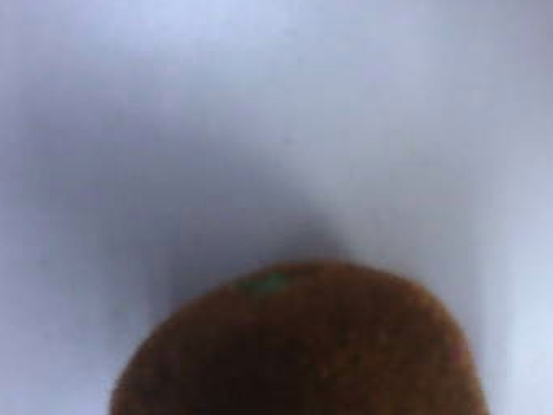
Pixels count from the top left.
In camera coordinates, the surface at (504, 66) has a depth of 0.122 m.
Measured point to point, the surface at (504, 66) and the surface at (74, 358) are 0.088 m apart.
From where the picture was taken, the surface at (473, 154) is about 0.125 m away.
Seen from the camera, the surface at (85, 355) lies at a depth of 0.132 m.
